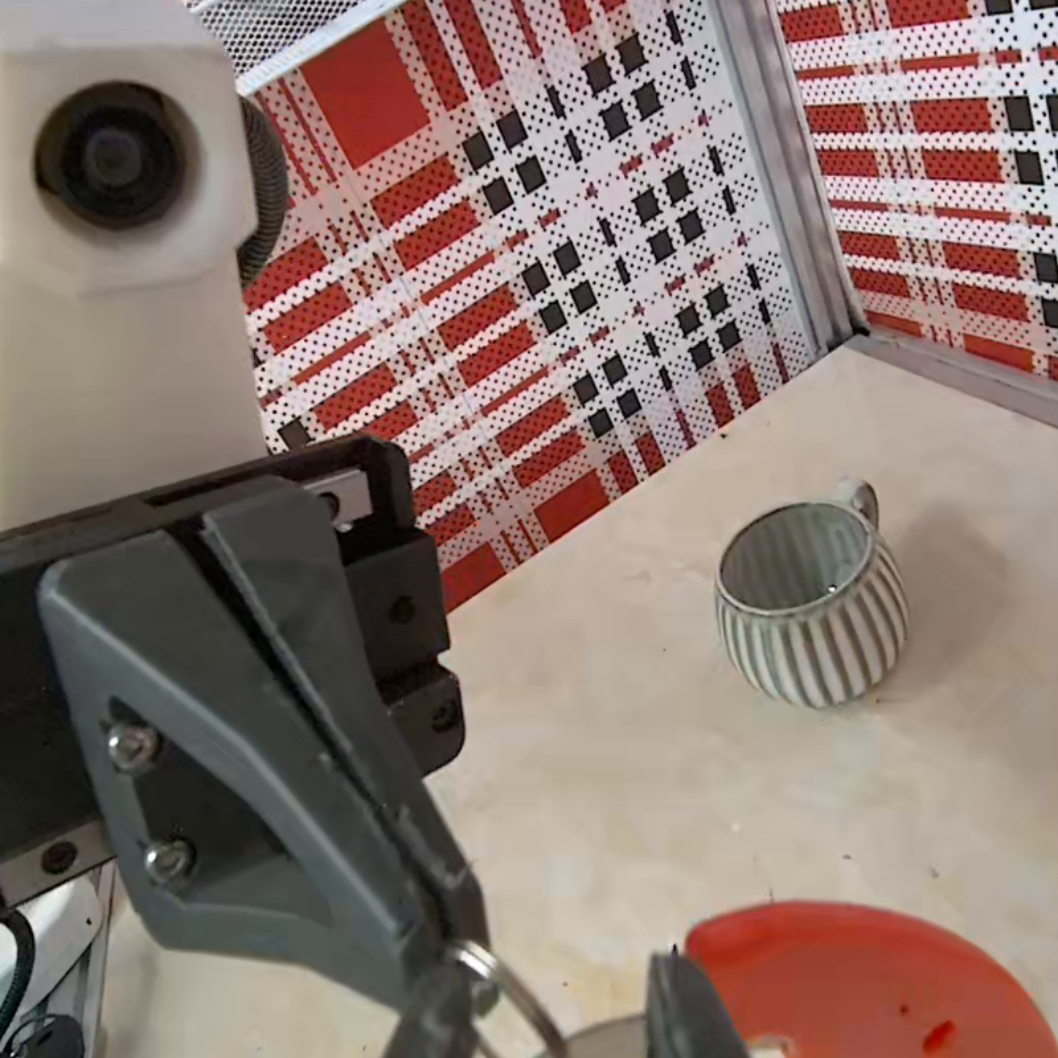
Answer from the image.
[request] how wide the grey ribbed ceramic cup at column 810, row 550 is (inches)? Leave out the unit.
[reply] 3.8
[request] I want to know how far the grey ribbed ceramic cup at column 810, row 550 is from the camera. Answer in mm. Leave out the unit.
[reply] 511
